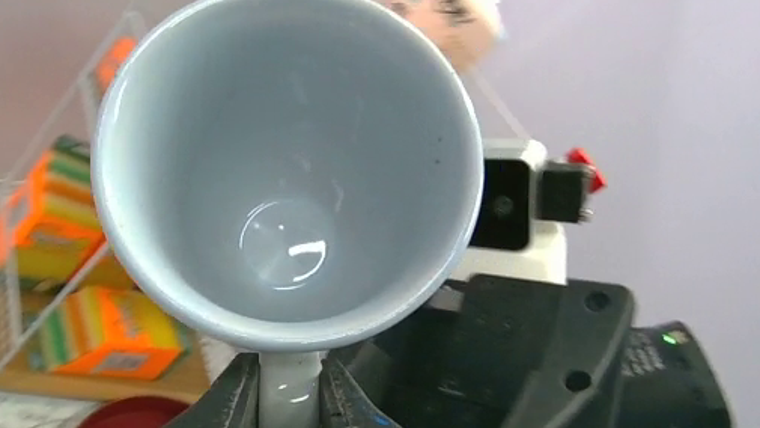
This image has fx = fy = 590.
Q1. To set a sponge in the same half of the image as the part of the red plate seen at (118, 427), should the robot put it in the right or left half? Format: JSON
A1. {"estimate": "left"}

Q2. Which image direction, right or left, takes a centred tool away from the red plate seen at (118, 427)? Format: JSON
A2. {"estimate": "right"}

